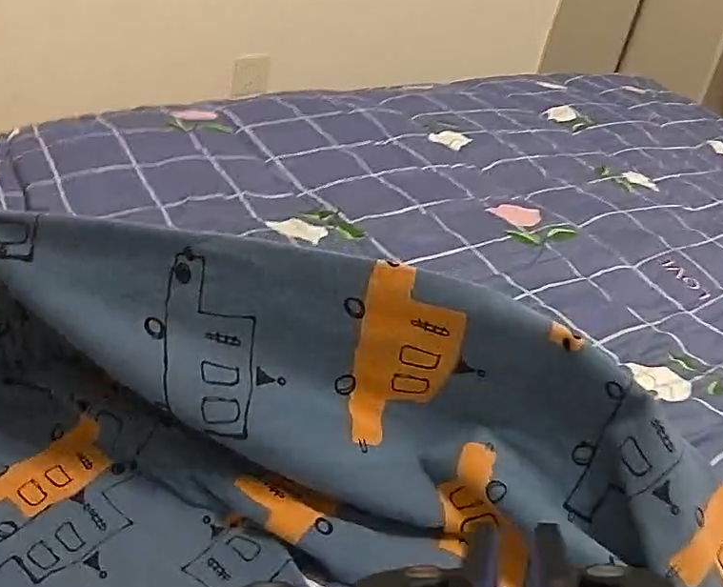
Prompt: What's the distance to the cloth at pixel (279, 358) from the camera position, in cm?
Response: 28.6 cm

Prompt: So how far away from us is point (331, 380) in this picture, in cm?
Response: 28.8 cm

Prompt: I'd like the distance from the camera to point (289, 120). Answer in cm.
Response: 71.0 cm

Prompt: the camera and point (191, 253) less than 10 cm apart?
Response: no

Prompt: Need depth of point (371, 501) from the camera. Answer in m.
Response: 0.293 m

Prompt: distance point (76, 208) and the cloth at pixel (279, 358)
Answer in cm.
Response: 30.8 cm

